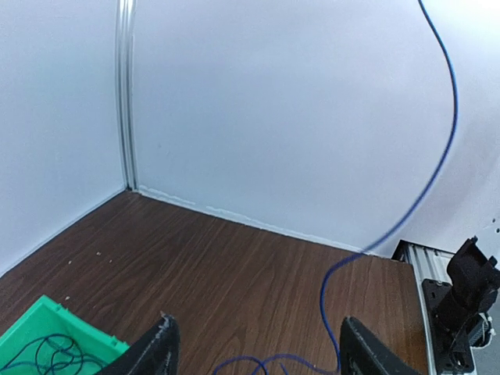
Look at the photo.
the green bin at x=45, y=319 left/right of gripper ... left
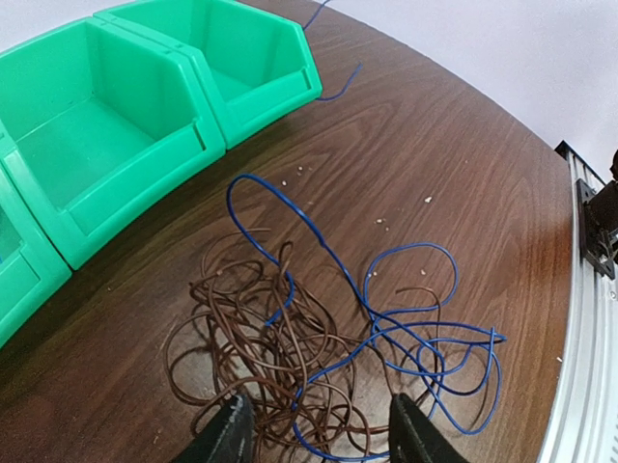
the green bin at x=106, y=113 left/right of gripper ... left
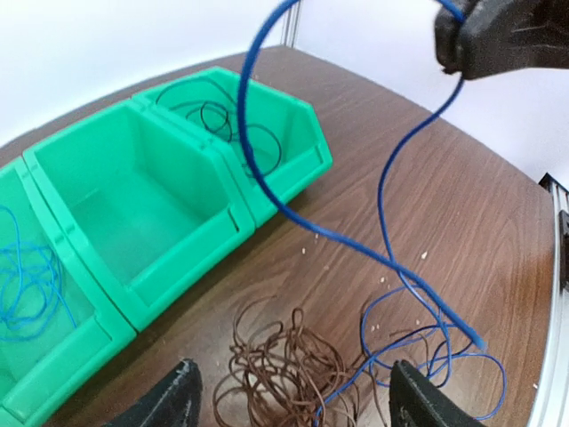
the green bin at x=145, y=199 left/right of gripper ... left
